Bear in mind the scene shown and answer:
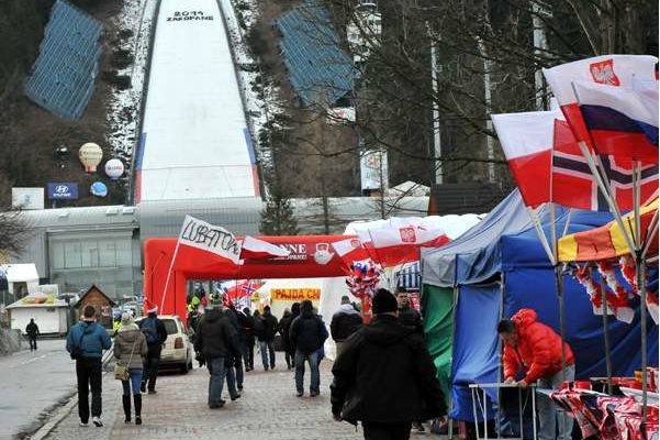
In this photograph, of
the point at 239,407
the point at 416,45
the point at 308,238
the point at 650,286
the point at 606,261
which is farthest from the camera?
the point at 308,238

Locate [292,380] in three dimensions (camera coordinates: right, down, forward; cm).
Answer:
(-69, 296, 2592)

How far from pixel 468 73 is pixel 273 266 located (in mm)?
17810

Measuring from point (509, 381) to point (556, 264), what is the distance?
67.4 inches

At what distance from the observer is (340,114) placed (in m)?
14.9

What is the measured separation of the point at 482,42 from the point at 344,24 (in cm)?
146

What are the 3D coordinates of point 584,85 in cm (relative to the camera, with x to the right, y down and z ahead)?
(153, -81, 839)

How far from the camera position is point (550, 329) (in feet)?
40.3

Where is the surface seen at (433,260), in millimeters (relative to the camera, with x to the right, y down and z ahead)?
(1201, 466, 16250)

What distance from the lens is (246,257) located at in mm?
32281

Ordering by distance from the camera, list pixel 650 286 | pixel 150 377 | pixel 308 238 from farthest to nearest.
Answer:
1. pixel 308 238
2. pixel 150 377
3. pixel 650 286

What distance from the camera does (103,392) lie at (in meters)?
24.5

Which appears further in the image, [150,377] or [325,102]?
[150,377]

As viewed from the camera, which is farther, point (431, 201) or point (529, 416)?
point (431, 201)

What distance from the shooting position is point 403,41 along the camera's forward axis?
14.7 m

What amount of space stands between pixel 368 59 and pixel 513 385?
3739mm

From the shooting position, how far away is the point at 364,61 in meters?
14.4

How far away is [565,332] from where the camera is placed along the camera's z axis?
12.4 m

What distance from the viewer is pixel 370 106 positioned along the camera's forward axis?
15.0m

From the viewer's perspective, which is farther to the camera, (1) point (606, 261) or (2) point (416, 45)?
(2) point (416, 45)

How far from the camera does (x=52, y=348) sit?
53.8 m

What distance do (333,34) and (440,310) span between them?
3783mm

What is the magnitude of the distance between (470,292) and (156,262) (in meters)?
17.1
